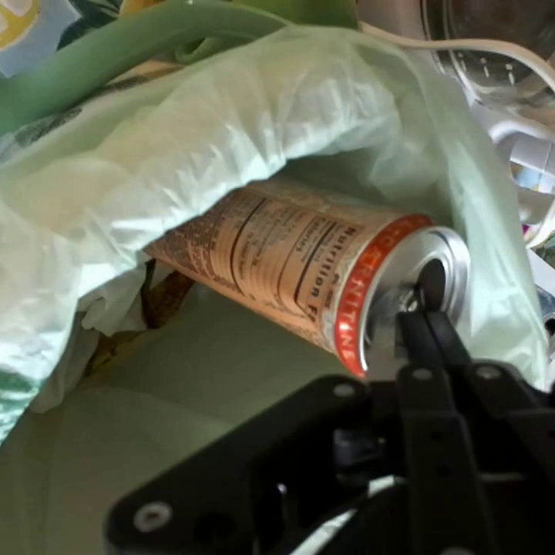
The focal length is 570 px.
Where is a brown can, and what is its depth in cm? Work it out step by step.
Pixel: (274, 257)
Opposite edges: (280, 325), (353, 199)
Apparent size = sqrt((353 - 280)^2 + (325 - 199)^2) = 146 px
Actual size: about 4.6 cm
Depth = focal length * actual size / apparent size = 570 * 4.6 / 146 = 18.0 cm
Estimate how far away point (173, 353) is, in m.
0.329
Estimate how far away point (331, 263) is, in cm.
16.3
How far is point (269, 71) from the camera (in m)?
0.145
